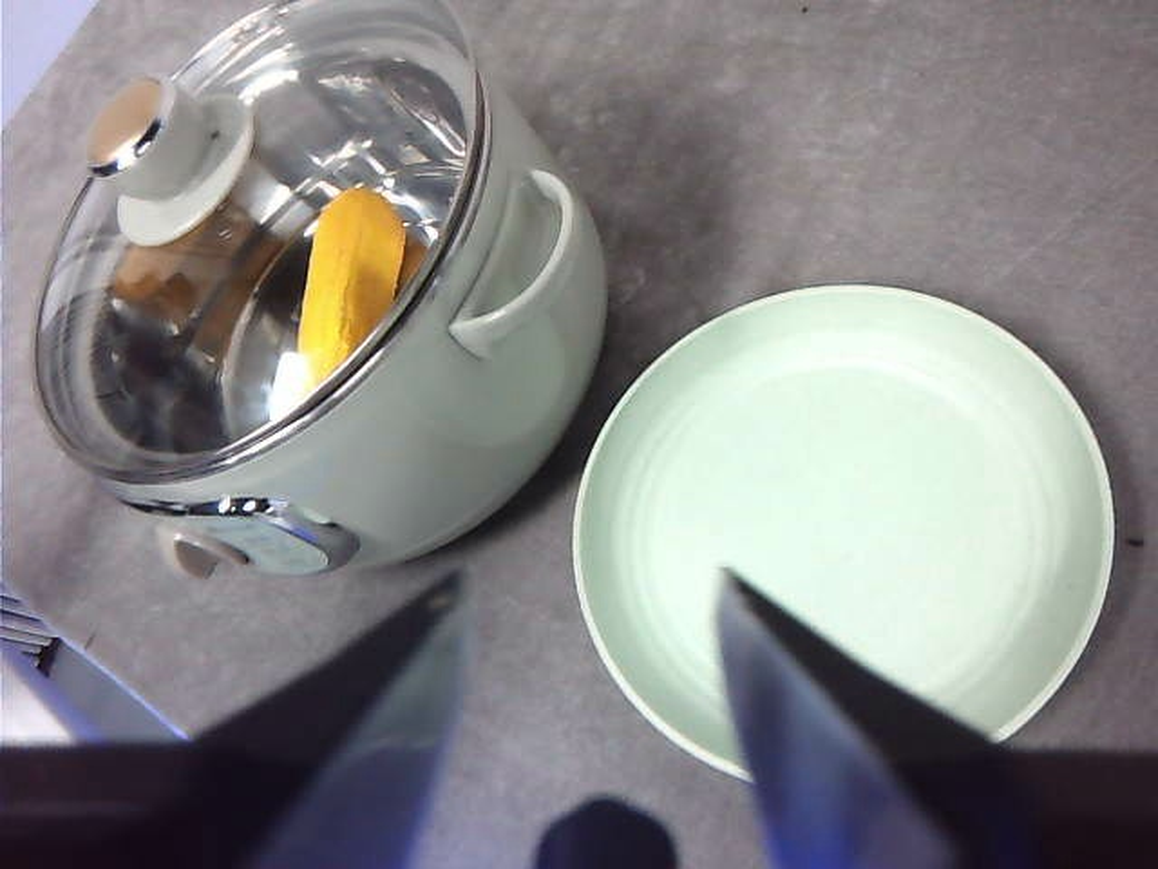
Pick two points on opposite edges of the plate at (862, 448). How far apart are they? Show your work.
Physical size: about 19.9 cm
Edge pixels: (575, 560), (1107, 485)
Apparent size = sqrt((1107 - 575)^2 + (560 - 485)^2) = 537 px
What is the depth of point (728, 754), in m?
0.298
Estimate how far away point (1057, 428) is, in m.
0.297
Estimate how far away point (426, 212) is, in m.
0.457
